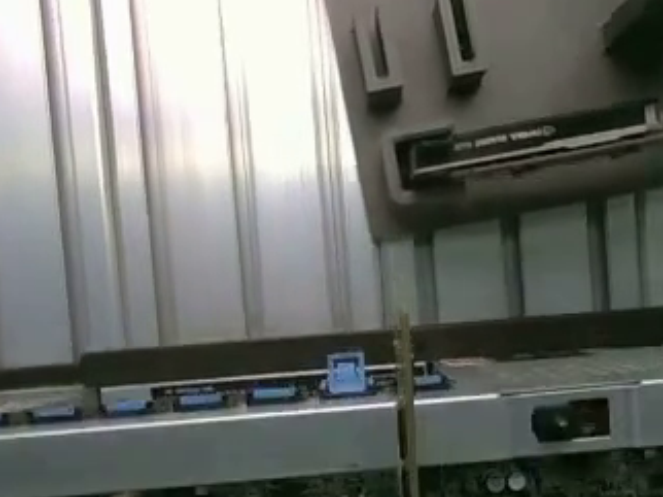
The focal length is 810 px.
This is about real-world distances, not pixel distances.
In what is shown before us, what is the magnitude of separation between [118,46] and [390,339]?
0.586ft

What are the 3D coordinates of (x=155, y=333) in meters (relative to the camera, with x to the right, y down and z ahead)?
(-0.079, 0.039, 0.368)

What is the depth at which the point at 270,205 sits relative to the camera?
37.2cm

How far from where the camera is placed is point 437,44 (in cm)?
36.8

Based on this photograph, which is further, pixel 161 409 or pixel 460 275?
pixel 460 275

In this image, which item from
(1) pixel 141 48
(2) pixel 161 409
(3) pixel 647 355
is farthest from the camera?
(1) pixel 141 48

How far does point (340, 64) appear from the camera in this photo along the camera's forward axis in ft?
1.22

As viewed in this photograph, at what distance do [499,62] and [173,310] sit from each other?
181mm

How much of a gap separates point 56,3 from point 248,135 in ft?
0.34

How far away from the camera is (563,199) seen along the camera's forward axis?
1.197ft

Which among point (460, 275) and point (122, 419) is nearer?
point (122, 419)

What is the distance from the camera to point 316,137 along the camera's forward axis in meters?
0.38

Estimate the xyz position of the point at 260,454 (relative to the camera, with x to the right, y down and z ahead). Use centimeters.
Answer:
(-1.8, 5.2, 20.0)

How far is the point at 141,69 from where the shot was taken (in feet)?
1.25

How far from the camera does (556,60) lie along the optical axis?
1.200 ft

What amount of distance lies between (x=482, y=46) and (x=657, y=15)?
74 mm

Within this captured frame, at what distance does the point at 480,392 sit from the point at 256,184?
196 millimetres

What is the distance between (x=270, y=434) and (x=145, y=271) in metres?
0.19

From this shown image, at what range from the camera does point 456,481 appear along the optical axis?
344mm

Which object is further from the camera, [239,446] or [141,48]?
[141,48]

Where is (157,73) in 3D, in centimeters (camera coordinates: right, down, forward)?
(-7.7, -7.7, 38.0)

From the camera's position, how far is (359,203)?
0.37 m

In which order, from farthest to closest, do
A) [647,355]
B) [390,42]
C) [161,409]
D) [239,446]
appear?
1. [390,42]
2. [647,355]
3. [161,409]
4. [239,446]
